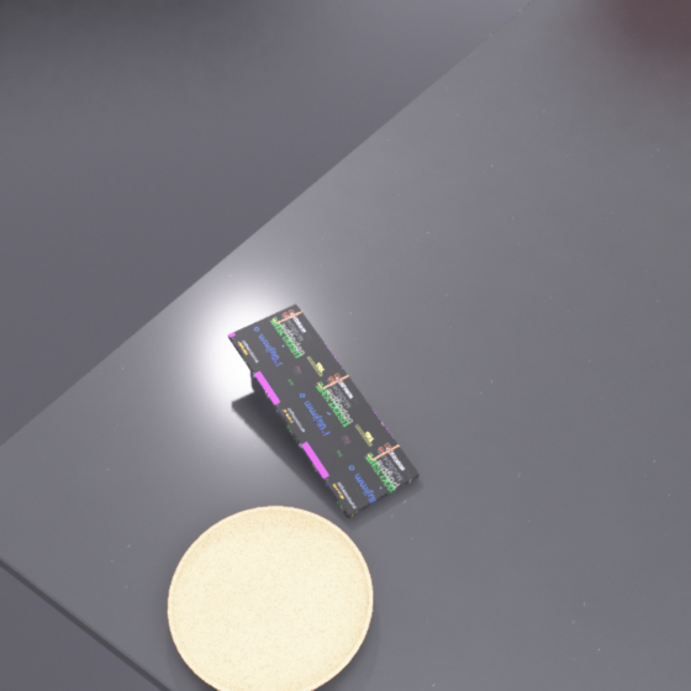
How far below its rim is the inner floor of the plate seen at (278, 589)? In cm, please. Approximately 1.3 centimetres
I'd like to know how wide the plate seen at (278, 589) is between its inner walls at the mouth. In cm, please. Approximately 17.2 centimetres
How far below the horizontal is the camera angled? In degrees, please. Approximately 47°
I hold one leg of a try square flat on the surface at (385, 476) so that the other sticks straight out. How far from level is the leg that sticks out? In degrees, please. Approximately 78°
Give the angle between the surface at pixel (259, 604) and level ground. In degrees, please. Approximately 0°
